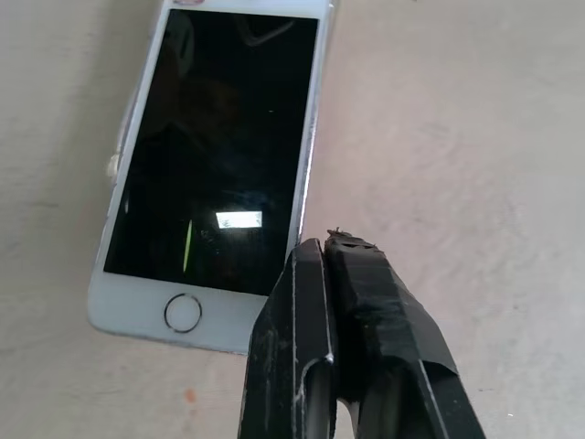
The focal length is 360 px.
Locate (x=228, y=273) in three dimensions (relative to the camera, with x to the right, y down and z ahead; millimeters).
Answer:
(-16, 14, 94)

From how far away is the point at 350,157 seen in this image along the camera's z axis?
4.62 inches

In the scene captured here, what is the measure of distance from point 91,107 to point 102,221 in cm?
3.9

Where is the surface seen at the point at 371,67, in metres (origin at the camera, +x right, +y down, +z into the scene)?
(0.028, -0.051, 0.120)

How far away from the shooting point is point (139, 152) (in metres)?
0.102

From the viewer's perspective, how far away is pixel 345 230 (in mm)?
114

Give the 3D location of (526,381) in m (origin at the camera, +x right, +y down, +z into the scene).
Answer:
(0.069, 0.047, 0.104)

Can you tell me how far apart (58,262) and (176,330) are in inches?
1.89

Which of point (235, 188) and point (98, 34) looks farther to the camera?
point (98, 34)

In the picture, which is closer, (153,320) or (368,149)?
(153,320)

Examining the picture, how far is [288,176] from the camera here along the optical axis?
9.9 centimetres

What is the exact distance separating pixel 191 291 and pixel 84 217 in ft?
0.155

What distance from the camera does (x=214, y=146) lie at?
0.102m

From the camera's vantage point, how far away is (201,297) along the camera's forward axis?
0.304ft

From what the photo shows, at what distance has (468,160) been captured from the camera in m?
0.116

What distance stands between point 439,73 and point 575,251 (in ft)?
0.233

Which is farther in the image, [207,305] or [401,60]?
[401,60]

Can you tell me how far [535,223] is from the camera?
113 mm

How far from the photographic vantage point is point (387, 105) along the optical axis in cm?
11.9

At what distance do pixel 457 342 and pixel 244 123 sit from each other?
90 millimetres

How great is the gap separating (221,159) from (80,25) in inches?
3.07
